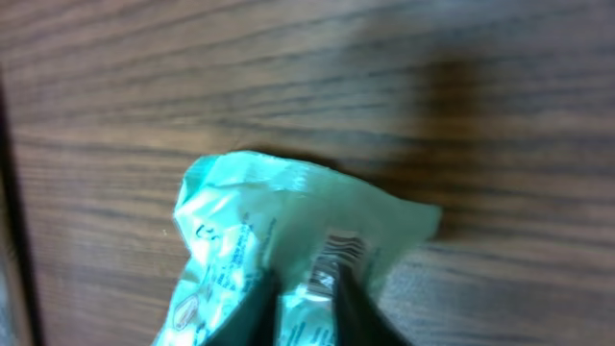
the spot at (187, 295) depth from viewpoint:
10 centimeters
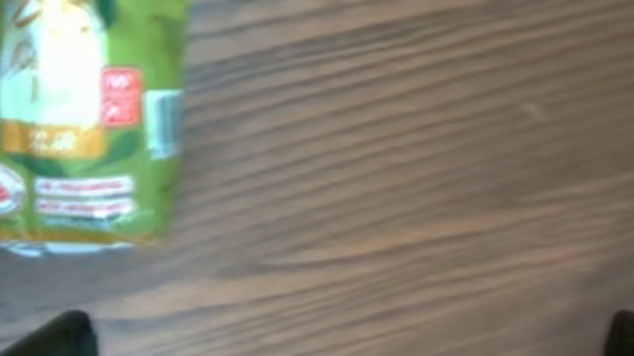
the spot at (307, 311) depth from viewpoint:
27 centimeters
